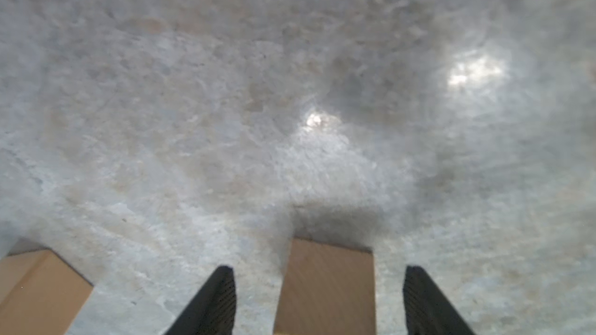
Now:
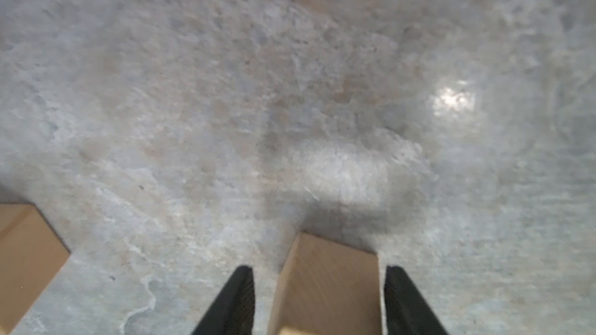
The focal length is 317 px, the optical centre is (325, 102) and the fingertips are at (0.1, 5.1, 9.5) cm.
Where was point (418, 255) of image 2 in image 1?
[389, 243]
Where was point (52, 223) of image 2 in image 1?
[70, 262]
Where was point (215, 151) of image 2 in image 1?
[169, 177]
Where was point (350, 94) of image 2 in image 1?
[260, 102]
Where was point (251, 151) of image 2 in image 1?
[199, 171]
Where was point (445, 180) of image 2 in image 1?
[383, 165]
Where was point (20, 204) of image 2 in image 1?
[40, 250]
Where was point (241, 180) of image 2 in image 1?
[201, 199]
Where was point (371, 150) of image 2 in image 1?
[302, 150]
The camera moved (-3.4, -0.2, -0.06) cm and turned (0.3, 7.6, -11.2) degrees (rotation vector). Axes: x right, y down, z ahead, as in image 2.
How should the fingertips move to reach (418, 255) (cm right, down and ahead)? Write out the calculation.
Same point in image 1: (389, 243)
Lens distortion: small
With the camera's turn undone = (389, 243) rotated by (-0.3, -7.6, 11.2) degrees = (318, 249)
Parallax in x = 318 - 418 = -100 px
Pixels from centre = 318 - 325 = -7 px
Depth = (focal length * move right - pixels from centre * move ahead) / parallax = (317 * (-3.4) - (-7) * (-0.06)) / (-100) = (-1077.8 - 0.42) / (-100) = -1078.22 / (-100) = 10.8 cm
Right of the camera ≈ 3.2 cm
Down from the camera ≈ 4.9 cm
Offset = (right, down, depth) - fingertips = (3.2, 4.9, 10.8) - (0.1, 5.1, 9.5) = (3.1, -0.2, 1.3) cm
Between the fingers? maybe
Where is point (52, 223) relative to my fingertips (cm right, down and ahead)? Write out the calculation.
Same point in image 1: (70, 262)
Lens distortion: small
With the camera's turn undone = (70, 262) rotated by (-0.3, -7.6, 11.2) degrees = (-41, 222)
Parallax in x = -41 - 52 = -93 px
Pixels from centre = -41 - 325 = -366 px
Depth = (focal length * move right - pixels from centre * move ahead) / parallax = (317 * (-3.4) - (-366) * (-0.06)) / (-93) = (-1077.8 - 21.96) / (-93) = -1099.76 / (-93) = 11.8 cm
Right of the camera ≈ -10.2 cm
Down from the camera ≈ 4.2 cm
Offset = (right, down, depth) - fingertips = (-10.2, 4.2, 11.8) - (0.1, 5.1, 9.5) = (-10.3, -0.9, 2.3) cm
Between the fingers? no
